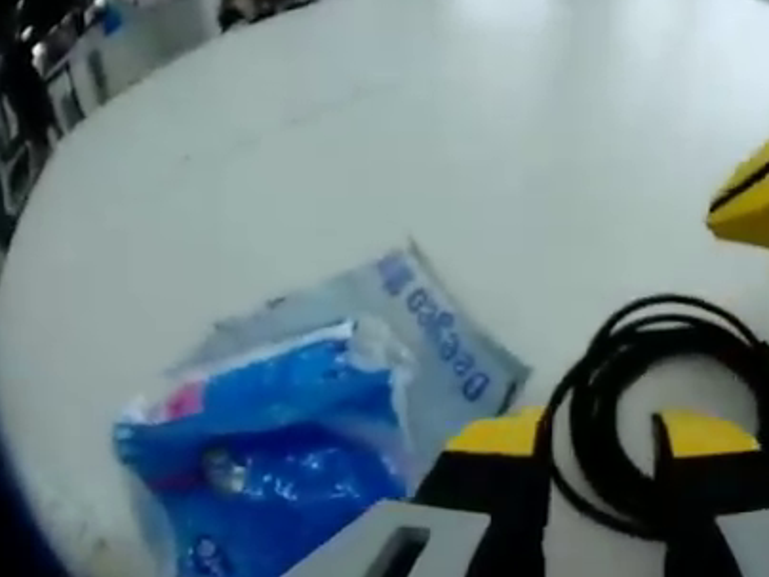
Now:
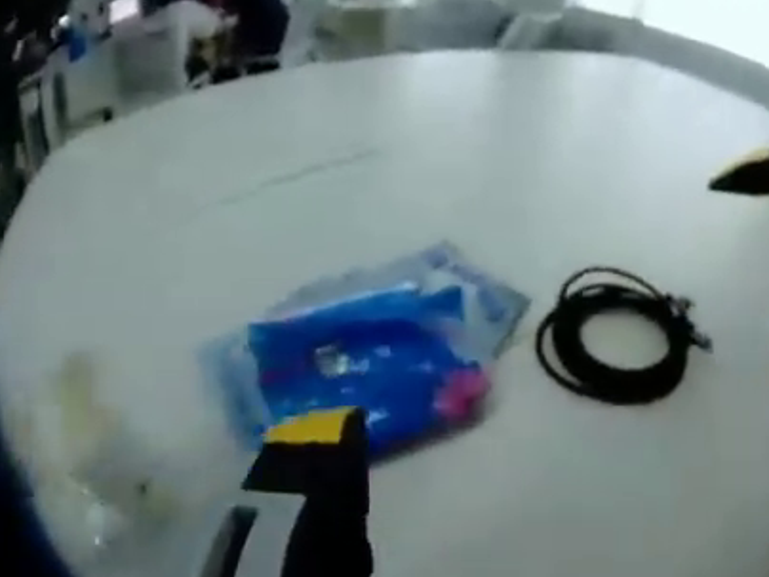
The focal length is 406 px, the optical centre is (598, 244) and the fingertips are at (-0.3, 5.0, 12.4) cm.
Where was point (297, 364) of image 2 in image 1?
[183, 475]
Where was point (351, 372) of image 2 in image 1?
[247, 496]
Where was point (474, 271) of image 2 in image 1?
[445, 303]
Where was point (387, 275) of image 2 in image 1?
[326, 302]
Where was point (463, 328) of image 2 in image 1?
[397, 435]
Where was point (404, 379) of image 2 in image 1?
[315, 513]
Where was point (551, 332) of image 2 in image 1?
[568, 407]
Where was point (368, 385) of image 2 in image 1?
[266, 522]
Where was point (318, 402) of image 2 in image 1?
[220, 527]
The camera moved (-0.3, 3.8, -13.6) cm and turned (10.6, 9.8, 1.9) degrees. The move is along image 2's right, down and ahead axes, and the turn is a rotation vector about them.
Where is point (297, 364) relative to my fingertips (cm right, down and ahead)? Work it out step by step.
Same point in image 1: (183, 475)
Lens distortion: too large to triangulate
Depth ≈ 15.9 cm
Right of the camera ≈ -15.5 cm
Down from the camera ≈ 6.2 cm
Offset = (right, down, depth) − fingertips = (-15.5, 6.2, 15.9) − (-0.3, 5.0, 12.4) = (-15.2, 1.2, 3.5) cm
Would closing now pinch that exact spot? no
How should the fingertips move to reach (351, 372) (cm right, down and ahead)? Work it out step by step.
Same point in image 1: (247, 496)
Lens distortion: too large to triangulate
Depth ≈ 17.8 cm
Right of the camera ≈ -13.1 cm
Down from the camera ≈ 6.8 cm
Offset = (right, down, depth) − fingertips = (-13.1, 6.8, 17.8) − (-0.3, 5.0, 12.4) = (-12.8, 1.8, 5.4) cm
Would closing now pinch that exact spot? no
